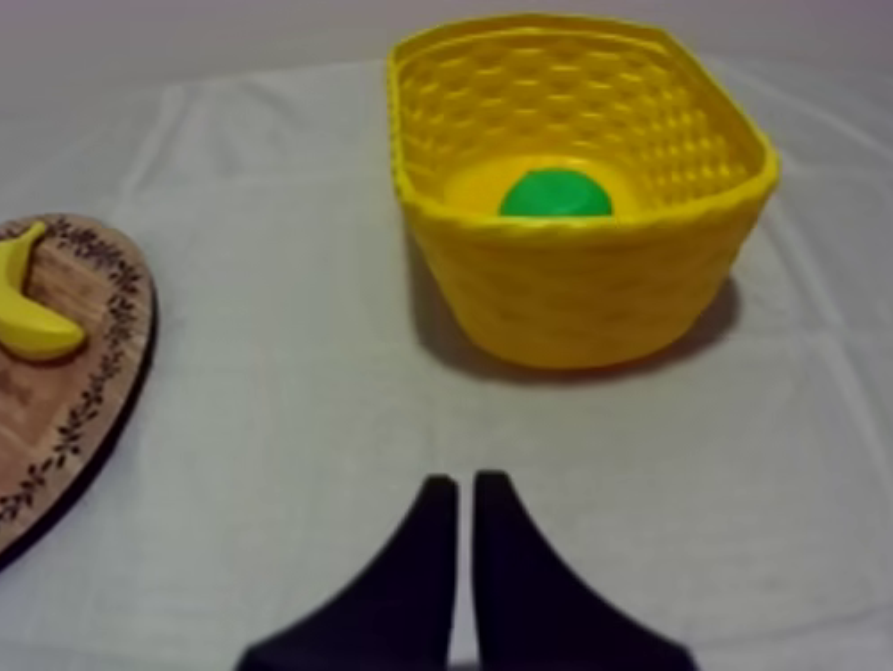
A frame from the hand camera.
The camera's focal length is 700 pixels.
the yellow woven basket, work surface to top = 10.2 centimetres
